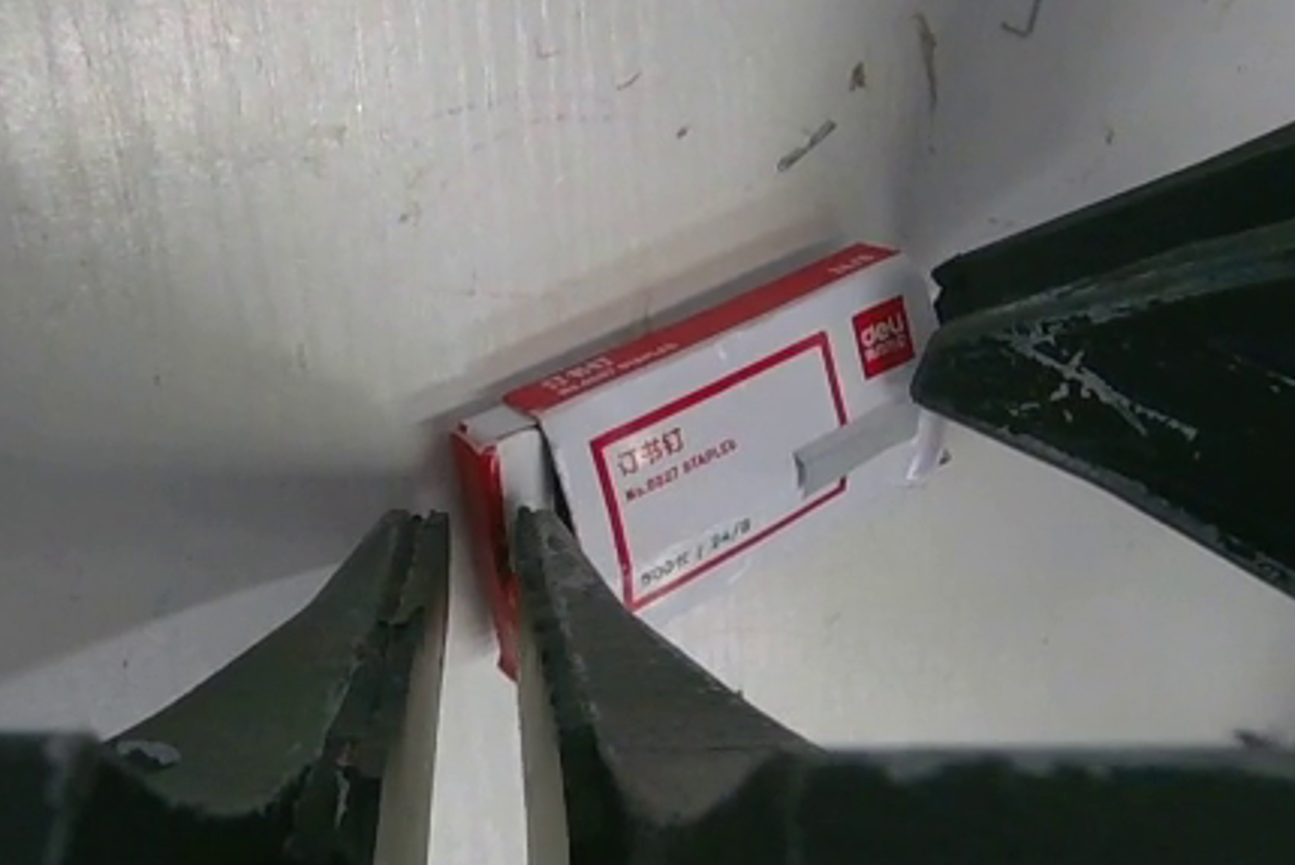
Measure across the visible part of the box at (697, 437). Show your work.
Real span ≈ 3.5 cm
Edge pixels: (652, 332), (748, 557)
Span in the image = √((748 − 652)² + (557 − 332)²) = 245 px
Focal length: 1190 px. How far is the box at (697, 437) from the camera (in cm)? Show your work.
Depth = focal length × real span ÷ span in the image = 1190 × 3.5 ÷ 245 = 17.0 cm
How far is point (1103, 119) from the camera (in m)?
0.216
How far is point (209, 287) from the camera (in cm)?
13.1
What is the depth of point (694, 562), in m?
0.163
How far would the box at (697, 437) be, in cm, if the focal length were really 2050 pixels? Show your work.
Depth = focal length × real span ÷ span in the image = 2050 × 3.5 ÷ 245 = 29.3 cm
